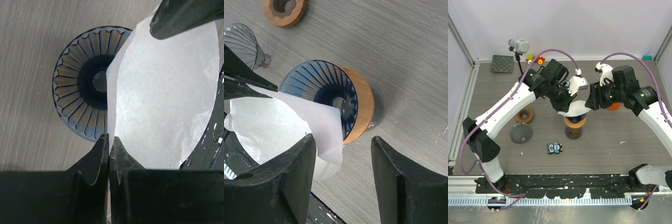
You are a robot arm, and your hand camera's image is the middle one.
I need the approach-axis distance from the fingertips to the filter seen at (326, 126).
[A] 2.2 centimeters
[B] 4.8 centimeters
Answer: A
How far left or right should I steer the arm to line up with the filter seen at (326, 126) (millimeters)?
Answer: Left 14 millimeters.
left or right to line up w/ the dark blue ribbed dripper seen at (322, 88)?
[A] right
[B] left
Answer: B
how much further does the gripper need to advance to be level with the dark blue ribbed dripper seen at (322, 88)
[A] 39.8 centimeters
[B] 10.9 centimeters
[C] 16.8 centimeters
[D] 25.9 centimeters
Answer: B
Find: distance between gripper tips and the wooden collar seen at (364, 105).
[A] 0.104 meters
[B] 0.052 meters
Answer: A
